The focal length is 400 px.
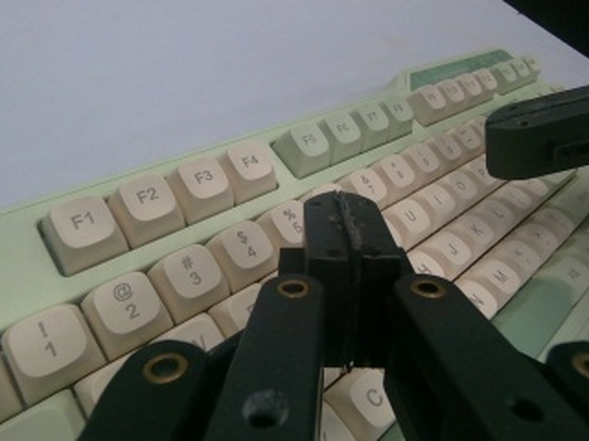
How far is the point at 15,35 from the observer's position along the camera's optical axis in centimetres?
20.2

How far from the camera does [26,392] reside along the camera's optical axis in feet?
0.29

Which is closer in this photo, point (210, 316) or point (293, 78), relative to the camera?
point (210, 316)

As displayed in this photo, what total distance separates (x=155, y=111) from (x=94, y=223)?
10.5cm

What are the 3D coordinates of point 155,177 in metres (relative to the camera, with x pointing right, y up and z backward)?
(-0.042, 0.013, -0.122)

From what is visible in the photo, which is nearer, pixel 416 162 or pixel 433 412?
pixel 433 412

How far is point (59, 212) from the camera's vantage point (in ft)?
0.35

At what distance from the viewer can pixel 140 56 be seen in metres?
0.22

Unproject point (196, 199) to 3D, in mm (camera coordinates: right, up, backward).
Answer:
(-31, 7, -124)

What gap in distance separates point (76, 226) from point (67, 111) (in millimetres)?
102

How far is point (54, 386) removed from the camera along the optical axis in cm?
9.0

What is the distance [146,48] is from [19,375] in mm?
192

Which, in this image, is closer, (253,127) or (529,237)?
(529,237)

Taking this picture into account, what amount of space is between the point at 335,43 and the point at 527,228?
0.19m

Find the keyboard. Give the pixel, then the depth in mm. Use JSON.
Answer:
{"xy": [181, 184], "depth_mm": 124}

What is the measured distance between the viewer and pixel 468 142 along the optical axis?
0.19m

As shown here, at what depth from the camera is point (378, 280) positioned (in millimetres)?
76

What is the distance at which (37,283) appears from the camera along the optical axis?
0.10 meters
